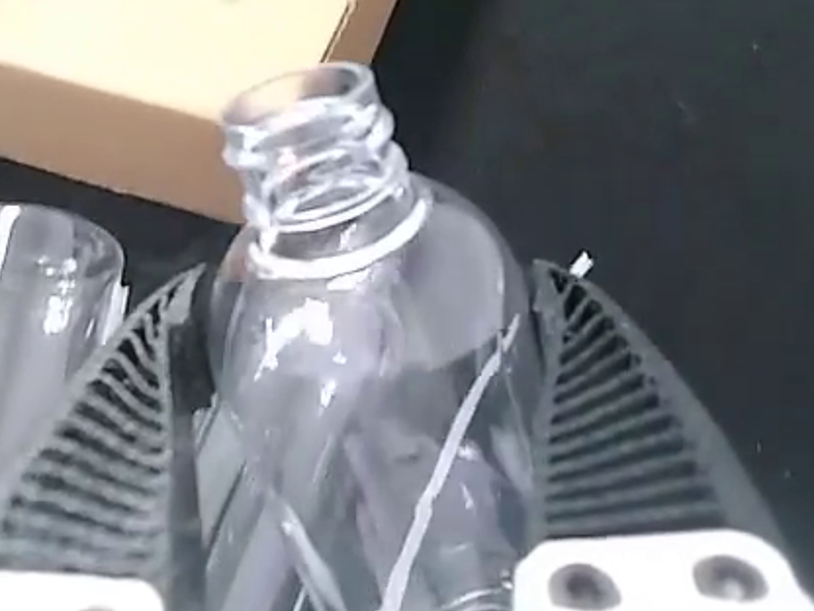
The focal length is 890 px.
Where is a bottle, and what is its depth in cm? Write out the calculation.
Pixel: (378, 375)
Edges: (219, 382), (534, 346)
Apparent size = √((534 - 219)² + (382 - 346)²) = 317 px
Actual size ≈ 4.1 cm
Depth = focal length · actual size / apparent size = 890 · 4.1 / 317 = 11.5 cm
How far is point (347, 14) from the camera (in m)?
0.211
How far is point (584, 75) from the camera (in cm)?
26.9
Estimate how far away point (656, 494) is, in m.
0.087
